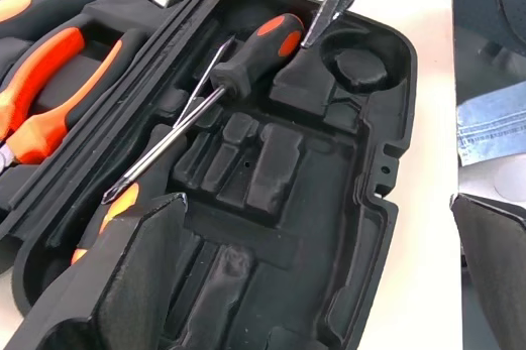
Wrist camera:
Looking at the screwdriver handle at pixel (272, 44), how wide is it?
24 millimetres
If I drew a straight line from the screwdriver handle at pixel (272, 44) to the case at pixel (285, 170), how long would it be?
89 millimetres
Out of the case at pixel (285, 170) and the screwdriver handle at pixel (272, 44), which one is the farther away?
the screwdriver handle
